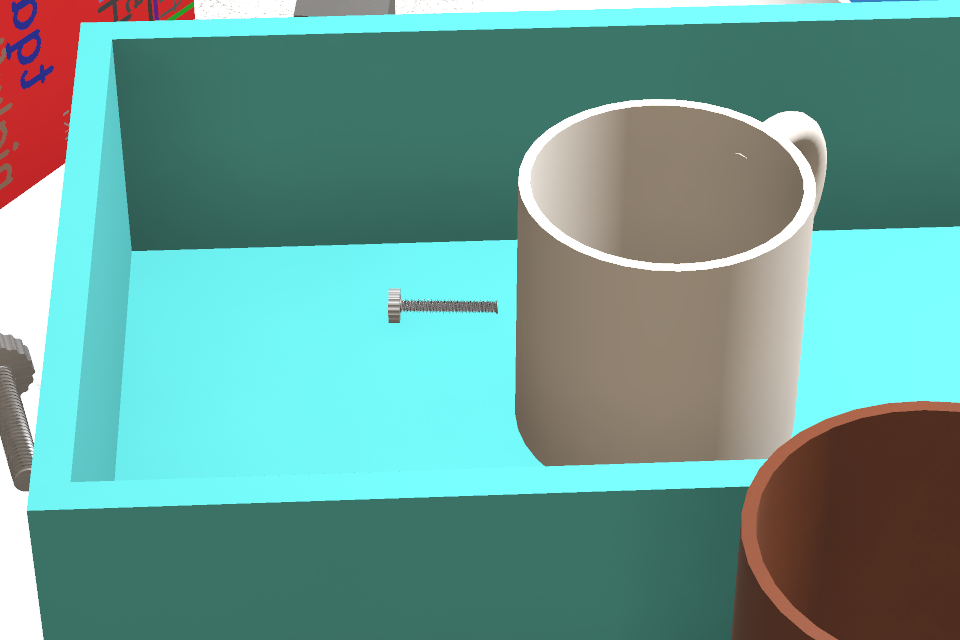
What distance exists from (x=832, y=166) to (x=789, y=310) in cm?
10.9

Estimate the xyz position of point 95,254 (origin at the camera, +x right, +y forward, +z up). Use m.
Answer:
(-0.095, 0.690, 0.016)

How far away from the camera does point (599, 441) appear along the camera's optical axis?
2.324ft

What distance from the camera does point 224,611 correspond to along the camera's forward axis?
62.9 centimetres

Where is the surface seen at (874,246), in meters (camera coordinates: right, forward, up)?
(0.114, 0.805, 0.021)

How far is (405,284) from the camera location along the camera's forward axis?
0.79 meters

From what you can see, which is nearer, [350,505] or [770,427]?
[350,505]

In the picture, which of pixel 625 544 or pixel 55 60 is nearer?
pixel 625 544

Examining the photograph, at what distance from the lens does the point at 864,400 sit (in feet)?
2.46

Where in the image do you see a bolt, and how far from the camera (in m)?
(434,306), 0.773 m

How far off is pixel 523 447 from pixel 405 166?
100 mm

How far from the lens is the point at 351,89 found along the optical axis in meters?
0.77

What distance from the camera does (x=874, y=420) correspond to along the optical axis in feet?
1.91

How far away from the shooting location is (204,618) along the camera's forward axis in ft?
2.07

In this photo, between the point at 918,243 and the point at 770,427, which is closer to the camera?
the point at 770,427

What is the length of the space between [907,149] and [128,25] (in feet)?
0.73

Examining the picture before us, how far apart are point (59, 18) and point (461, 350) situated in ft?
0.52

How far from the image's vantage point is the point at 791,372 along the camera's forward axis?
0.72 meters
